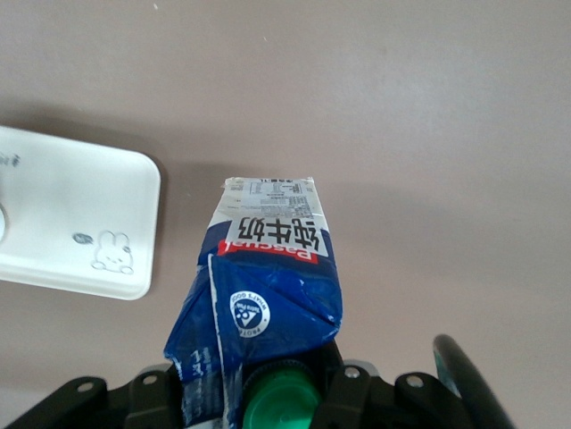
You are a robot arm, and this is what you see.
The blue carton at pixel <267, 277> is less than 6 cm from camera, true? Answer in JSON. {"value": false}
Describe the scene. A black gripper at the bottom of the view is around a blue and white package with a green cap. A white object with rounded corners lies to the left on a plain beige surface.
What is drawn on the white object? It has a simple outline drawing of a bunny near its corner.
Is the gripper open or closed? The gripper looks partly open, with its jaws around the blue package.
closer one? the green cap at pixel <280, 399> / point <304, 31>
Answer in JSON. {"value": "green cap at pixel <280, 399>"}
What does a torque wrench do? It tightens a bolt or nut to a chosen torque.
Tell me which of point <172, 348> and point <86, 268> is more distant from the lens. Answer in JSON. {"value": "point <86, 268>"}
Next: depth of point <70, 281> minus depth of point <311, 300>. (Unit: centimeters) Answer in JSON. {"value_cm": 38.7}
